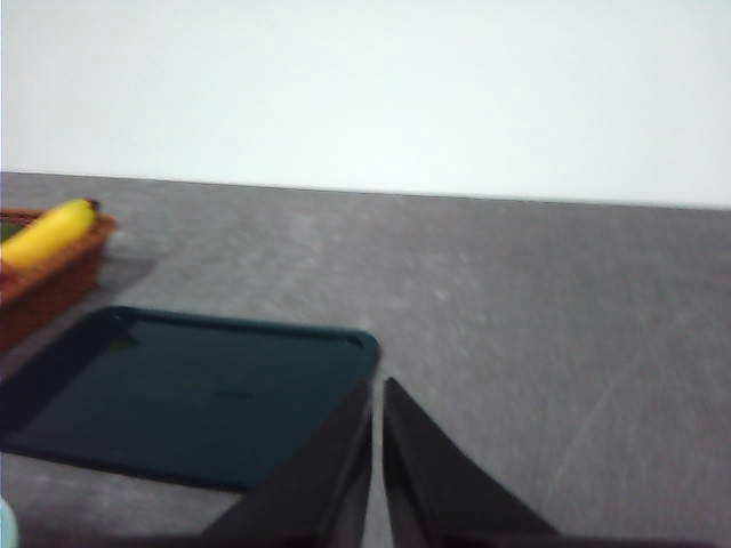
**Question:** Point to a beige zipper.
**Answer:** I can't answer that: there isn't a beige zipper in the photo.

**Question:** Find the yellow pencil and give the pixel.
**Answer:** I can't see the yellow pencil here.

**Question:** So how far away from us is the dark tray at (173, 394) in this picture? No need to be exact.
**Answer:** Close to 377 mm.

